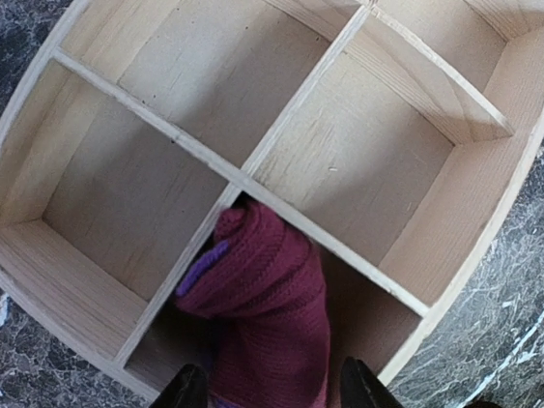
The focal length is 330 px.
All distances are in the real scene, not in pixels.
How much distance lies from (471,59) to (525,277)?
0.130 meters

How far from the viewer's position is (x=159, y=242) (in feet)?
0.461

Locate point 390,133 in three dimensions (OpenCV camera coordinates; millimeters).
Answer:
(54, -32, 141)

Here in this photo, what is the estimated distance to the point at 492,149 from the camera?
11.2cm

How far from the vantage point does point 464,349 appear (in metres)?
0.158

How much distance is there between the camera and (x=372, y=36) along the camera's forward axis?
4.39 inches

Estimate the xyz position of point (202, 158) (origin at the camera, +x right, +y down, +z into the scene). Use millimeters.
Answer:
(-19, -12, 88)

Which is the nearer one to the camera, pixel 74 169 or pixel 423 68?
pixel 423 68

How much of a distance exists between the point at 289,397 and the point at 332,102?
0.118 m

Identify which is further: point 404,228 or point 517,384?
point 517,384

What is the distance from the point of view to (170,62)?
0.132m

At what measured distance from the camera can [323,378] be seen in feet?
0.326

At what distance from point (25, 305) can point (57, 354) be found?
3.27 inches

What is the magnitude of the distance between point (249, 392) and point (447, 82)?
131 mm

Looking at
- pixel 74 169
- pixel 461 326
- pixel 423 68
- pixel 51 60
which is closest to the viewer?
pixel 51 60

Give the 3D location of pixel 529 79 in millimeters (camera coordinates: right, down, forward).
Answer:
(111, -53, 107)

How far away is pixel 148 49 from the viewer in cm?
13.1

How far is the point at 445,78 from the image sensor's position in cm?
10.5

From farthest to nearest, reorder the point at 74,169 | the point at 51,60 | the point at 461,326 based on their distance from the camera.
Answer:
the point at 461,326
the point at 74,169
the point at 51,60

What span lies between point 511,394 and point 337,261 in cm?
18.1

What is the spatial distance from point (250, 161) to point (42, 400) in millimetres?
201

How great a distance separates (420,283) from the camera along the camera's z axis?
10.9cm
